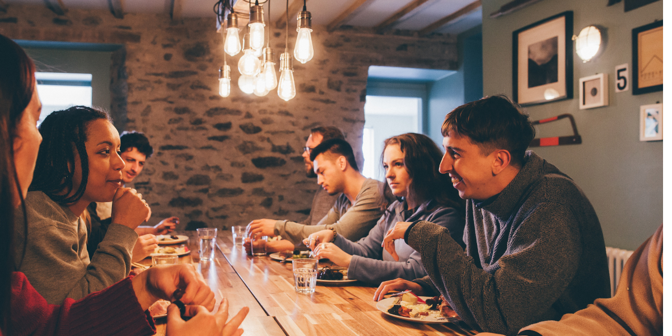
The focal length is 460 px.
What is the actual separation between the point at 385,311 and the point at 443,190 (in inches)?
31.9

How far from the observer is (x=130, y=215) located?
1.46 metres

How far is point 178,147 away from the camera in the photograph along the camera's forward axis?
459 cm

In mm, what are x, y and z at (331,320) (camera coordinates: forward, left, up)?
(1288, 12, -431)

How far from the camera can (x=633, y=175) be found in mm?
2615

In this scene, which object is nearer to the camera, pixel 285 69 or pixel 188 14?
pixel 285 69

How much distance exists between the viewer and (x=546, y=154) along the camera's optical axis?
324cm

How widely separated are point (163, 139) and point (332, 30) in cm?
209

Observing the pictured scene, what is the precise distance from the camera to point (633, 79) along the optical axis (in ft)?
8.49

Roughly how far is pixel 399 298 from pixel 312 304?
0.91 feet

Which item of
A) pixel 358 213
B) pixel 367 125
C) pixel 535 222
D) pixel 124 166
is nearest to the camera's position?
pixel 535 222

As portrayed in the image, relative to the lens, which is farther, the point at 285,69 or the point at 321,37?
the point at 321,37

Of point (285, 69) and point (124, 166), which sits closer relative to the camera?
point (124, 166)

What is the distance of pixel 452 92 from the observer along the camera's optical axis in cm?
529

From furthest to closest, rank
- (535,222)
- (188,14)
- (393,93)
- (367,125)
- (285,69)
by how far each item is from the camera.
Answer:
(367,125) > (393,93) > (188,14) > (285,69) > (535,222)

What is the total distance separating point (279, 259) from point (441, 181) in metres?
0.88

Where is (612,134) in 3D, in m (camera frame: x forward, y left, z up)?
(2.74, -1.67, 0.20)

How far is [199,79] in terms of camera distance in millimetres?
4602

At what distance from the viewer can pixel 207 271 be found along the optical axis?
200 cm

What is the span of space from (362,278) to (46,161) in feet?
3.65

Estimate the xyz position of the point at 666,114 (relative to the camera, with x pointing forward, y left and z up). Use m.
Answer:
(1.12, -0.81, 0.13)

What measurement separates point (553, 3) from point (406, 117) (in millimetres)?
6705

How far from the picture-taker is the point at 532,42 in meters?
3.32
